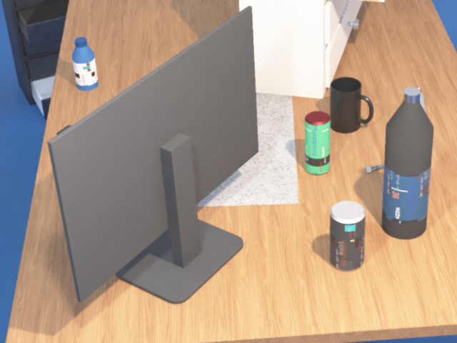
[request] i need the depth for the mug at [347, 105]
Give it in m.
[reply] 2.23
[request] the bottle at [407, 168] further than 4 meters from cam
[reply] No.
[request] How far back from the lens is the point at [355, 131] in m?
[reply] 2.28
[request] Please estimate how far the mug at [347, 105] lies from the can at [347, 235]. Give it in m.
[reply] 0.47
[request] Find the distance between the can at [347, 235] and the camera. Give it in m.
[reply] 1.84
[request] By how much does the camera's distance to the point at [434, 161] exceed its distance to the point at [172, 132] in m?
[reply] 0.38
